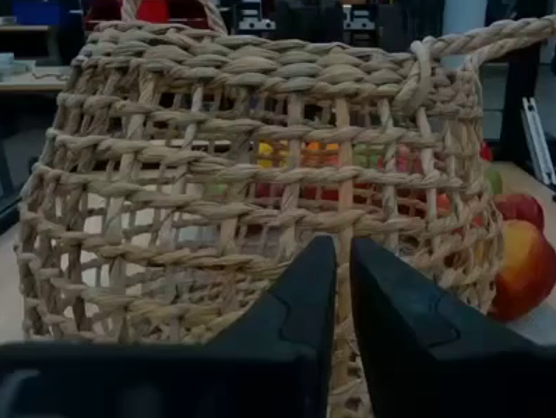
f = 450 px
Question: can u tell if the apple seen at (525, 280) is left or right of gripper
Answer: right

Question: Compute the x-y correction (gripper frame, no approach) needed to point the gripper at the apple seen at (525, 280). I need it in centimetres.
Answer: right by 15.9, down by 13.7

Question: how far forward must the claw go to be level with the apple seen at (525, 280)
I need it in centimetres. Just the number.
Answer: 20.8

